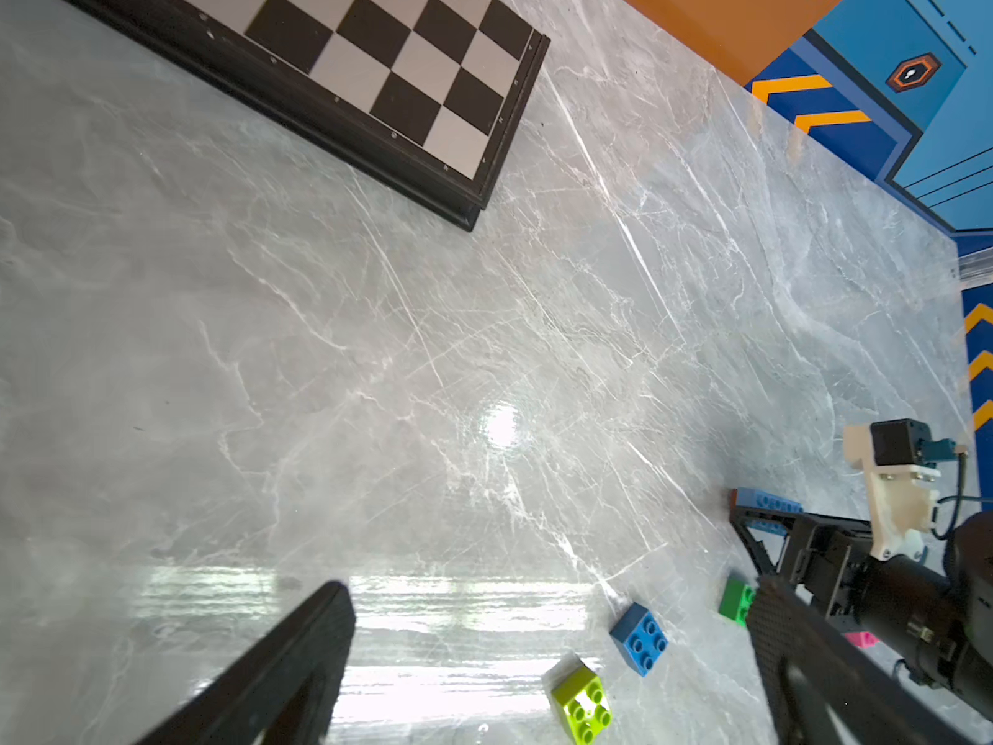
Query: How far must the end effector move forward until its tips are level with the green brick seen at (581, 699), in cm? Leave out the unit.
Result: 9.9
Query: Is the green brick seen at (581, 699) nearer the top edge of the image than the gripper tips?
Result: no
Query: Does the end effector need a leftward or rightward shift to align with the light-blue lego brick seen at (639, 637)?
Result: right
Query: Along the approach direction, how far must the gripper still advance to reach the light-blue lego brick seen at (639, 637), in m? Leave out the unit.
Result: 0.132
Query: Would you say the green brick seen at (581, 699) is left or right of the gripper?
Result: right
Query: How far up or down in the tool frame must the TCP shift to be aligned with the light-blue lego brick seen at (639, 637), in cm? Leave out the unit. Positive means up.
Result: -22.6
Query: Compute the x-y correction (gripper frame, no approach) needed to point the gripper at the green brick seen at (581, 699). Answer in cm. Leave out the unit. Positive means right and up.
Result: (1.9, -23.8)
